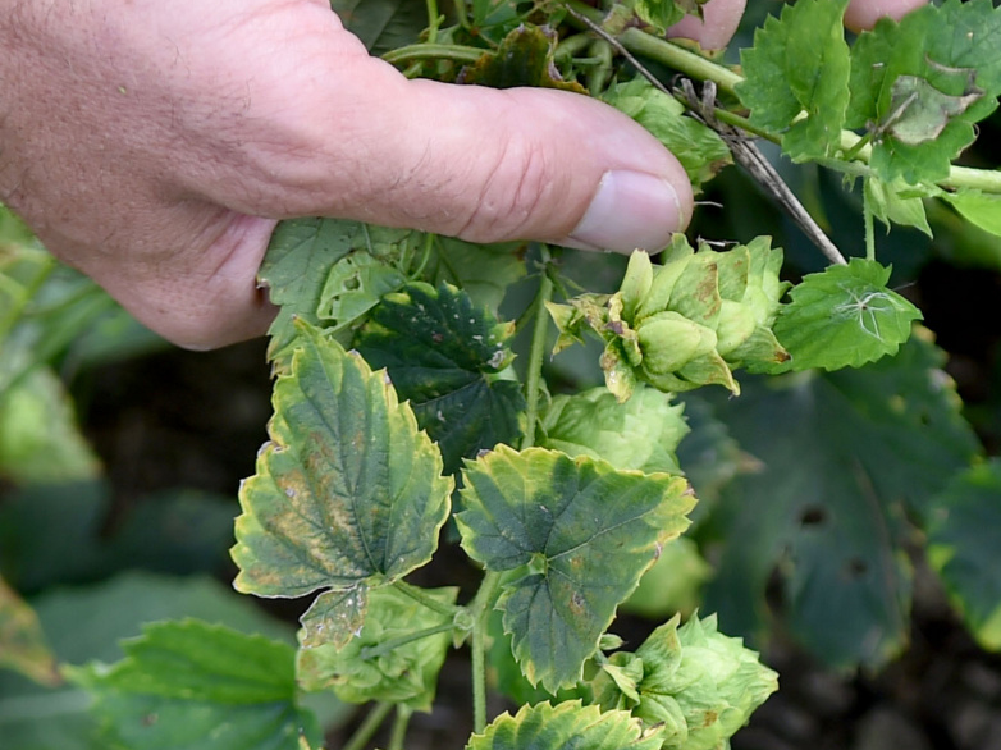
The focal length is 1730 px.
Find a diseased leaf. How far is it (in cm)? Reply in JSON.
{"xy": [339, 486], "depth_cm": 26.5}
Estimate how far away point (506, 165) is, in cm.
28.2
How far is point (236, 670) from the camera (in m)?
0.331
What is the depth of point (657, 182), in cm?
28.8
